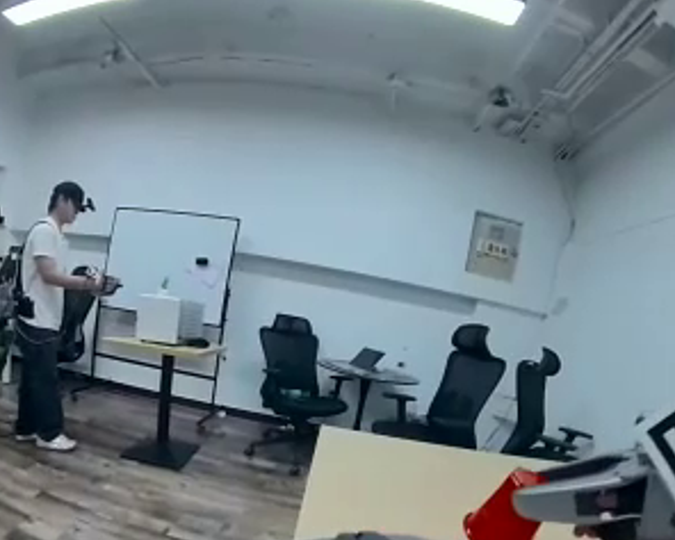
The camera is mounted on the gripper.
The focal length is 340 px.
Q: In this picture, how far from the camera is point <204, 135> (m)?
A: Around 3.1 m
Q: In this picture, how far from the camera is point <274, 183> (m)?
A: Around 3.0 m
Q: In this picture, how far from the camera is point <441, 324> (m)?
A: Around 2.9 m
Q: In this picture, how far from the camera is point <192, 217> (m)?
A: Around 2.8 m
